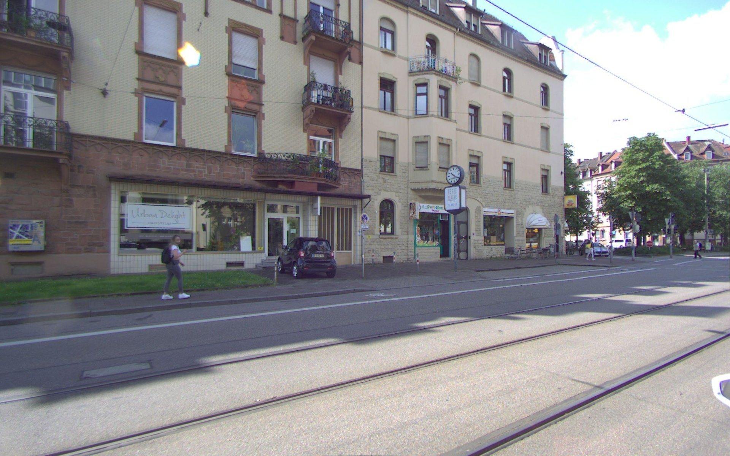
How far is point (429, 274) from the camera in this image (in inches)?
633

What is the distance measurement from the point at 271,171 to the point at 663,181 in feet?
151

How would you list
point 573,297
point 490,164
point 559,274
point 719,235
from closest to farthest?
point 573,297, point 559,274, point 490,164, point 719,235

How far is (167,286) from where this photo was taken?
31.6 feet

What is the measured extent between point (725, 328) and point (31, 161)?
19.4m

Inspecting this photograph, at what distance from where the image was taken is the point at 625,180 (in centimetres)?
4193

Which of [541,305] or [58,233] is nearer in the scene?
[541,305]

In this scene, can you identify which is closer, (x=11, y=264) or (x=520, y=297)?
(x=520, y=297)

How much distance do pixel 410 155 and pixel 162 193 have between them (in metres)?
13.5

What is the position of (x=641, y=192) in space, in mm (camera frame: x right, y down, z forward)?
(32181, -4364, 43938)

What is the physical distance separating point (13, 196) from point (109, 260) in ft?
11.4

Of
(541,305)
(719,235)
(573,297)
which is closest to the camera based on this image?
(541,305)

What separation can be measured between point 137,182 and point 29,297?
716 cm

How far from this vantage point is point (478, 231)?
26.4 m

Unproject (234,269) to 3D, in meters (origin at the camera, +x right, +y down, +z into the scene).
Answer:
(-4.90, 1.38, 13.74)

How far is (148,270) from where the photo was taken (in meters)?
14.4

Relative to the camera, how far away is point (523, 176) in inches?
1167

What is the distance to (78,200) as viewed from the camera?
45.4 ft

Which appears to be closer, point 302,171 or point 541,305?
point 541,305

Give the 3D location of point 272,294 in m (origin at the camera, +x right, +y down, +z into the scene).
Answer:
(-2.73, 1.76, 10.70)

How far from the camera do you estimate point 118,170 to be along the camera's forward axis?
47.6 ft

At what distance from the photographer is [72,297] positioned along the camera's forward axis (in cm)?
905

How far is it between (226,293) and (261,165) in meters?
8.78
